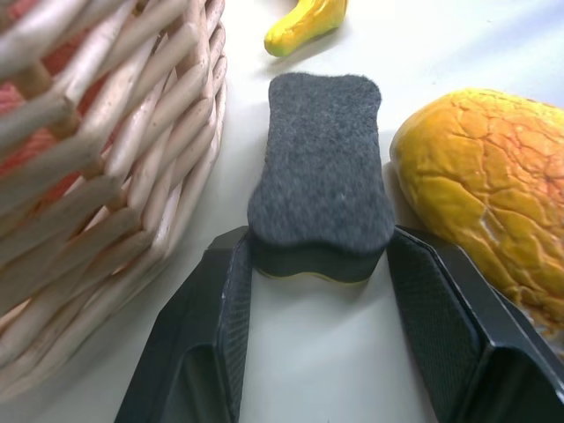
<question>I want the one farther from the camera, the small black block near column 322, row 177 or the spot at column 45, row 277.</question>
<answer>The small black block near column 322, row 177.</answer>
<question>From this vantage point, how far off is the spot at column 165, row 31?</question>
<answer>0.081m.</answer>
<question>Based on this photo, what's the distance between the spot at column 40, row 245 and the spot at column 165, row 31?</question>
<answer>0.054m.</answer>
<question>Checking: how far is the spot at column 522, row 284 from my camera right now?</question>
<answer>0.069m.</answer>
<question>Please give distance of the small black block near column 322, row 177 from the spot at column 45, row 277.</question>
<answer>0.066m.</answer>
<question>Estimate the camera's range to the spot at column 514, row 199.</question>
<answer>0.074m.</answer>
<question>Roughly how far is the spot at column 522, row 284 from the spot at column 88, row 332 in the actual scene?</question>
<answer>0.099m.</answer>
